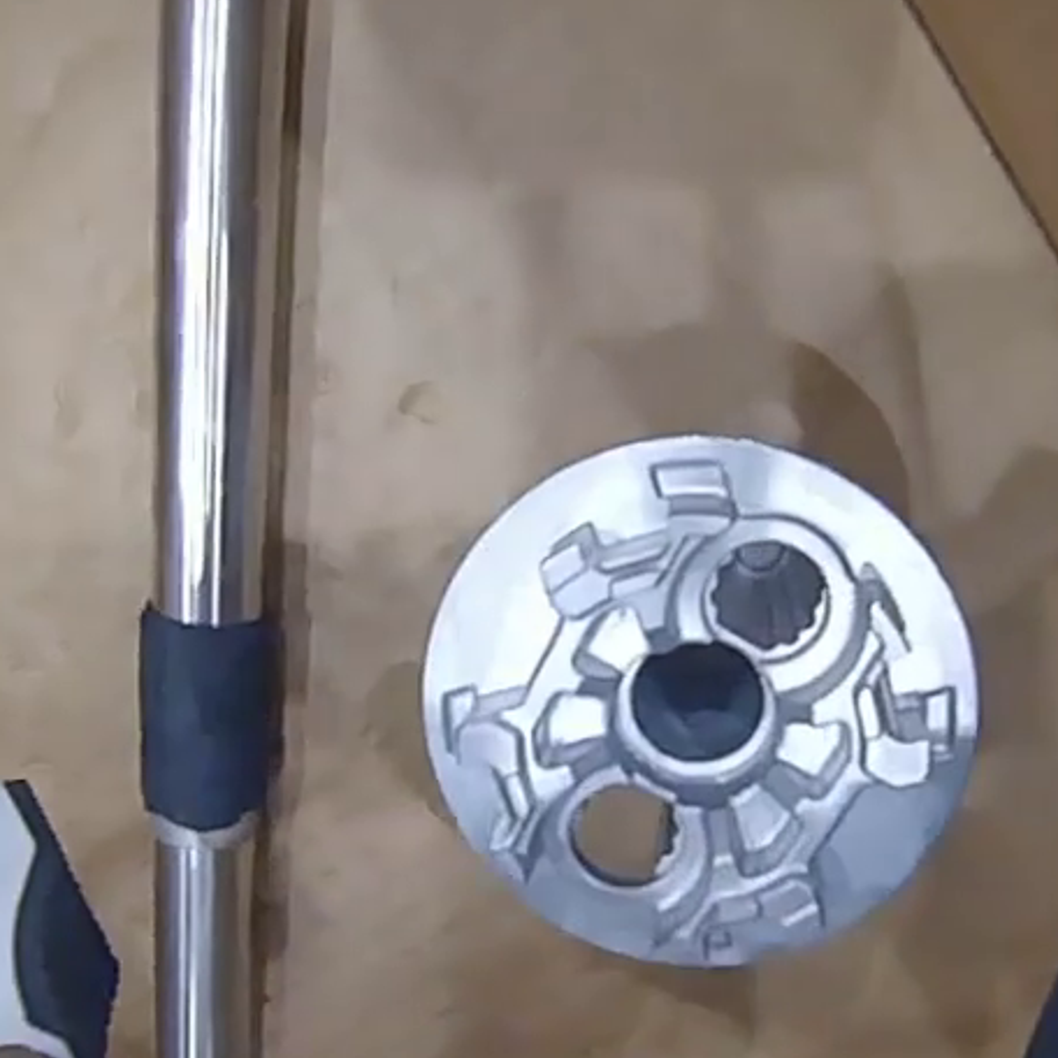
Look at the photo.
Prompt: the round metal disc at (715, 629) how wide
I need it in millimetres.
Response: My estimate is 57 mm.

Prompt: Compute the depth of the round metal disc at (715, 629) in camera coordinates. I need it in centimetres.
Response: Around 11.5 cm.

